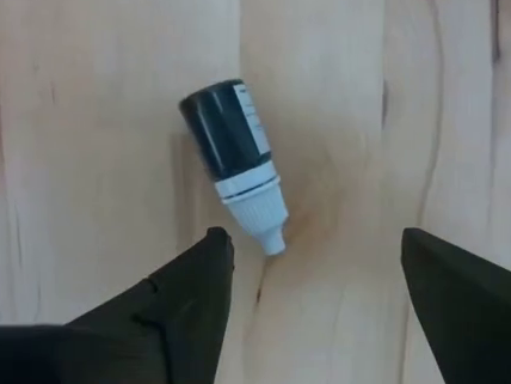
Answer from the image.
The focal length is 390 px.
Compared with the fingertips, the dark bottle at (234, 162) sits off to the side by 0.9 inches left.
